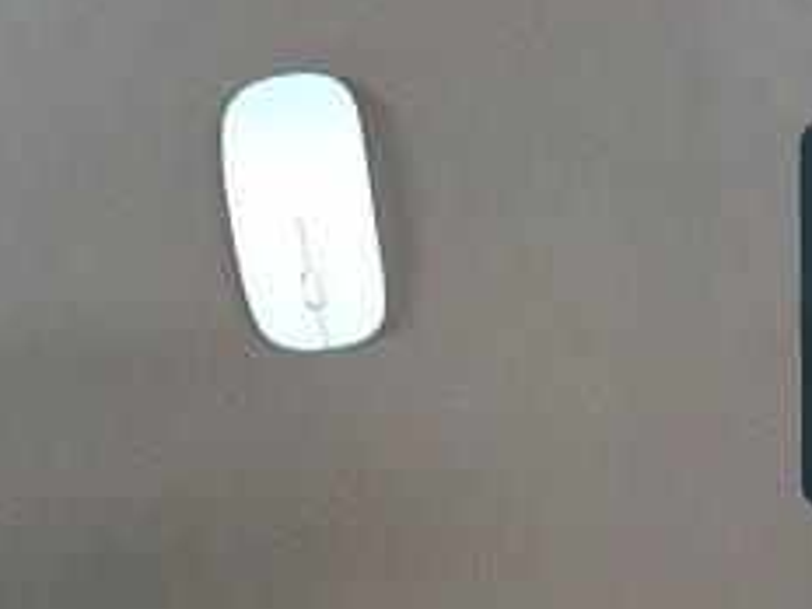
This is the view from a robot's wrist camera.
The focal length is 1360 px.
Query: For a 10 cm opening, is the mouse at <299, 176> narrow enough?
Result: yes
Query: How big is the mouse at <299, 176> along its longest side? Answer in cm.
Result: roughly 11.2 cm
Query: What's the distance to the mouse at <299, 176> from the camera position? Answer in cm.
Result: roughly 54.4 cm
